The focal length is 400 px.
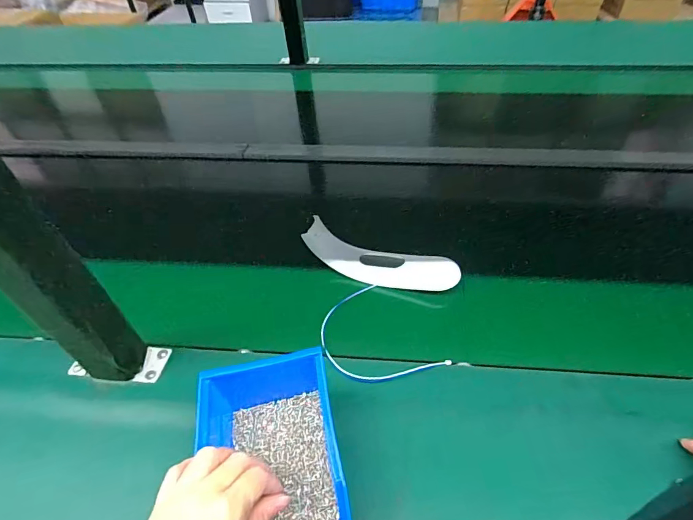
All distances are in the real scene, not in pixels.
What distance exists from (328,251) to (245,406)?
0.689 ft

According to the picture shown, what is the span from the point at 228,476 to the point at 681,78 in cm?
204.3

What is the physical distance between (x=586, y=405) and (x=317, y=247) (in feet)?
1.133

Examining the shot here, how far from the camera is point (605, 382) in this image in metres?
0.398

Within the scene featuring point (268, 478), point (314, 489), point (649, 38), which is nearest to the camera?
point (268, 478)

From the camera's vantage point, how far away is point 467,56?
7.092 feet

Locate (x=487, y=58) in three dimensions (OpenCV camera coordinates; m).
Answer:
(0.773, -1.096, 2.136)

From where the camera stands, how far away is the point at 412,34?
224.1cm

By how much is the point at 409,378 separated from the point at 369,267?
0.151 meters

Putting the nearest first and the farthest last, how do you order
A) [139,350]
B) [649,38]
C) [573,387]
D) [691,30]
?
1. [573,387]
2. [139,350]
3. [691,30]
4. [649,38]

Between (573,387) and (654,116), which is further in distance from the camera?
(654,116)

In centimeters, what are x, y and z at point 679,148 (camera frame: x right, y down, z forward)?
(145.7, -48.8, 164.9)

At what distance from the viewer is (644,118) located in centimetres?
175.7

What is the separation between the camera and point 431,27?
2.171 metres

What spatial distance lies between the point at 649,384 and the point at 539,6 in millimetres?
2261

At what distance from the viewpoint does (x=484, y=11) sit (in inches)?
94.50

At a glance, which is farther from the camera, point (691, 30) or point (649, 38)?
point (649, 38)

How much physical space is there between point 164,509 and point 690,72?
2.058 meters

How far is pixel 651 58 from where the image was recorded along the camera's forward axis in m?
1.552

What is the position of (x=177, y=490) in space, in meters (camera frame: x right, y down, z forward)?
(-0.115, 0.158, 0.286)

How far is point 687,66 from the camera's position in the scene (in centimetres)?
143.6

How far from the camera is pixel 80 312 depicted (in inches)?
14.63

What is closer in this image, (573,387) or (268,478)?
(268,478)
